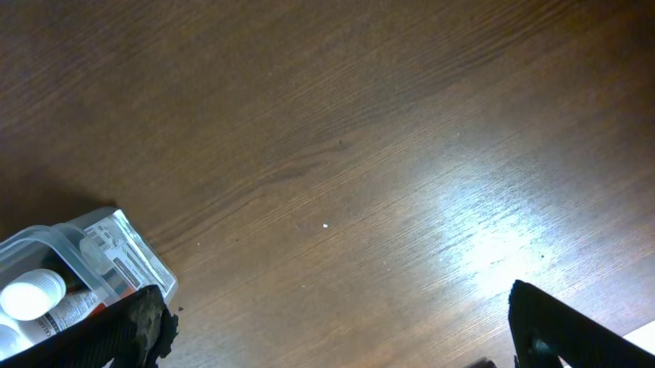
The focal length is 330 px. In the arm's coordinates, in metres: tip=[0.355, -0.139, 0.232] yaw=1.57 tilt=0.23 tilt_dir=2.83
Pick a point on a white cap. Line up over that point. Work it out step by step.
White cap: pixel (35, 291)
Going straight down, the gripper lands at: (308, 167)
Offset right in the image ≈ -0.187 m
Offset up in the image ≈ -0.064 m
Image right, in the arm's axes = (cos(yaw), sin(yaw)) = (cos(1.57), sin(1.57)) = (0.001, 1.000)
Image up, in the arm's axes = (-sin(yaw), cos(yaw)) = (-1.000, 0.001)
Move = offset right · image right + offset up · image up = -0.187 · (0.001, 1.000) + (-0.064) · (-1.000, 0.001) = (0.064, -0.187) m
Goal = tip + move = (0.355, -0.139) + (0.064, -0.187) = (0.419, -0.326) m
Length of the move = √(0.064² + (-0.187)²) = 0.198 m
Lined up already (within 0.02 m)? 0.198 ≥ 0.02, so no
